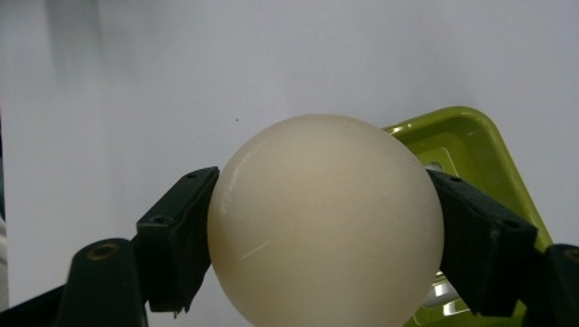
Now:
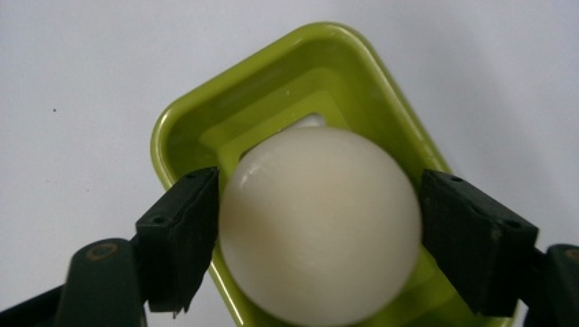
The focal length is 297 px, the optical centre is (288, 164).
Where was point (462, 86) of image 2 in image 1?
[540, 163]
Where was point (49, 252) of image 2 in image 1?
hidden
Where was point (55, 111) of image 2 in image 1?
[237, 120]
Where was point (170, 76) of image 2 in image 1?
[327, 114]
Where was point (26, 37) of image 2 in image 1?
[225, 66]
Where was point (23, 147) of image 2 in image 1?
[209, 143]
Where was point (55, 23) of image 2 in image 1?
[248, 60]
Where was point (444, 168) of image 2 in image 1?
[537, 217]
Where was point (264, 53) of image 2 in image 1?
[423, 118]
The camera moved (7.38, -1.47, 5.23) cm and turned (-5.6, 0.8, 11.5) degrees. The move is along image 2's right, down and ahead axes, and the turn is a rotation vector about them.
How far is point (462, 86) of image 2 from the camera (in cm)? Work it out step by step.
Same point in image 1: (540, 163)
Lens distortion: small
Without the rotation = (540, 163) rotated by (5.6, -0.8, -11.5) degrees = (528, 84)
Parallax in x = 528 - 462 = 66 px
Pixels from centre = 528 - 288 = 240 px
Depth = (focal length * move right - pixels from centre * move ahead) / parallax = (297 * 7.38 - 240 * 5.23) / 66 = (2191.86 - 1255.2) / 66 = 936.66 / 66 = 14.2 cm
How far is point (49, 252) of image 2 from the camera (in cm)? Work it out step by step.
Same point in image 1: hidden, so can't triangulate
Depth: about 14.5 cm
